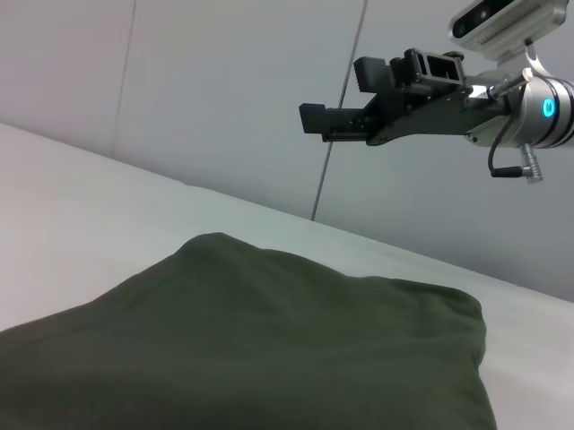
Report the depth difference of pixel column 561, row 251 with respect to pixel column 500, row 408. I need it in millimeters. A rough figure will do.
Answer: 375 millimeters
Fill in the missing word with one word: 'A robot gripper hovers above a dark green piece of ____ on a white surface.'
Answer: Fabric
Give me the range from the camera to pixel column 282, row 47. I need it in millimeters. A rough figure will do.
Answer: 851 millimeters
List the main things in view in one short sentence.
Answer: There is a dark green cloth, a white table, a grey panelled wall and a robot arm with a black gripper.
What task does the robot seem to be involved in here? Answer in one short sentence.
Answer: It seems to be handling or folding a piece of cloth.
depth of the grey panelled wall @ column 225, row 108
I need it in millimeters. A rough figure will do.
Answer: 897 millimeters
how much behind pixel column 517, row 56 is pixel column 242, row 236
I need it in millimeters. A rough figure will do.
Answer: 212 millimeters
